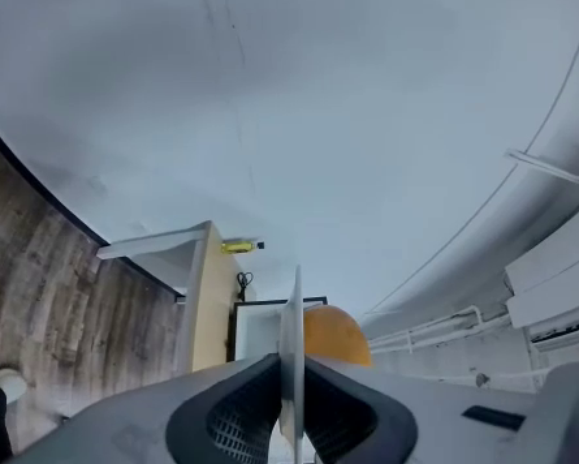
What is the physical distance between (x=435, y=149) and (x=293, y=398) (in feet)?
2.590

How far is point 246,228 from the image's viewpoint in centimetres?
87.0

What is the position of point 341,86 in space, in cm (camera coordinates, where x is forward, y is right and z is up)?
(43.6, 13.0, 36.4)

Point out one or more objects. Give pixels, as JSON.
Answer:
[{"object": "food", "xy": [332, 331]}, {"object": "plate", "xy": [292, 318]}]

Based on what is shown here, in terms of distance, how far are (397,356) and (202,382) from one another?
4.903 meters

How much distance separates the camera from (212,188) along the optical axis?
26.36 inches

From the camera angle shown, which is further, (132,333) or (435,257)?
(435,257)

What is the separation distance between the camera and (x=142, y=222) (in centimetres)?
75.3

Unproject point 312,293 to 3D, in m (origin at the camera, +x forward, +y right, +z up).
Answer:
(1.630, 0.206, -0.531)

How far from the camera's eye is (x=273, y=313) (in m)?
0.950

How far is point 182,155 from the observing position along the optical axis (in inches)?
21.59

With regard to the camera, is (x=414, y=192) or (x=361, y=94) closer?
(x=361, y=94)

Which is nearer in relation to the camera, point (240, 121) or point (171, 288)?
point (240, 121)

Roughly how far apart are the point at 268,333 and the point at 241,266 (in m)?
0.426

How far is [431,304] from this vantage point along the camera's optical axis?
233.7 cm

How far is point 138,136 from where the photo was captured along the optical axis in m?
0.466

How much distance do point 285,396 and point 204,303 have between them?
2.116 feet

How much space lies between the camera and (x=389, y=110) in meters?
0.480
